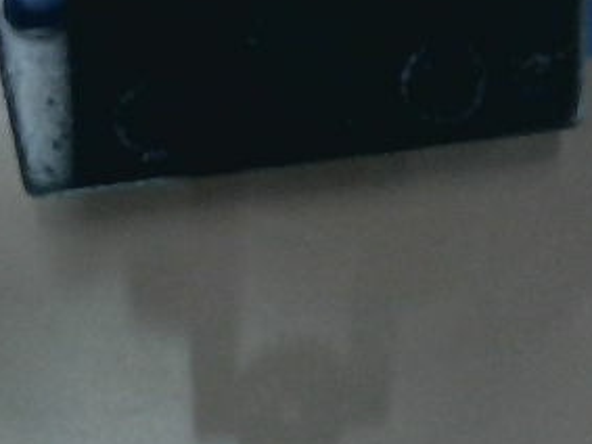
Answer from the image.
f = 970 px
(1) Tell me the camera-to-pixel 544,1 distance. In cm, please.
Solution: That's 15.2 centimetres.
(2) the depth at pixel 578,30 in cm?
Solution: Its depth is about 15.4 centimetres.
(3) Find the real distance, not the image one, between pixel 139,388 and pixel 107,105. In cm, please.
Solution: The distance is about 5.5 centimetres.
